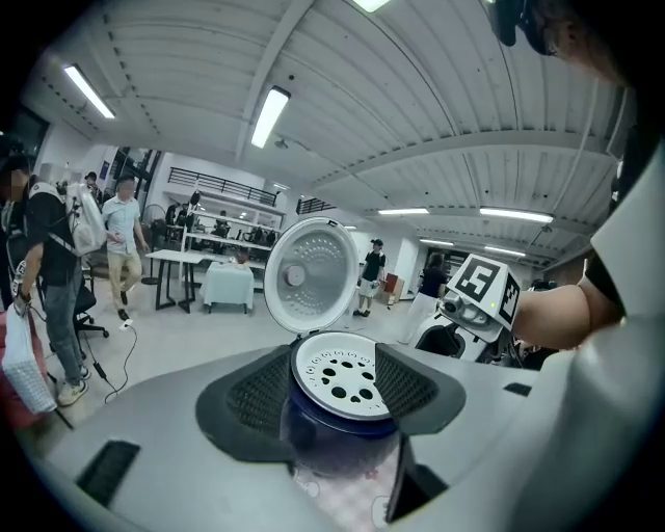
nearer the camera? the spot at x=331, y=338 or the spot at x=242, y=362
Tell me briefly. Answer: The spot at x=242, y=362 is in front.
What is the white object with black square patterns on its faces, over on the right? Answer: It is a block covered with black-and-white fiducial markers, attached to a handheld device.
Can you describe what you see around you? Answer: I'm in a large, bright indoor workspace with a white ribbed ceiling and long ceiling lights, where several people are standing or walking about. Right in front of me, between dark gripper fingers, is a dark blue container with a perforated white top and an open round lid. Tables, shelves and a black office chair are in the background.
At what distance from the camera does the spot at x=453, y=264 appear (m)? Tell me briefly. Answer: Around 4.55 meters.
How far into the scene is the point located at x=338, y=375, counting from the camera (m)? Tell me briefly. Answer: I'd say 0.28 meters.
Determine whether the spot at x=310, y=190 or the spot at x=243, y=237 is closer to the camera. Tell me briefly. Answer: The spot at x=243, y=237 is closest.
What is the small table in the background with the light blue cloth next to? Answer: It is next to a table with black legs.
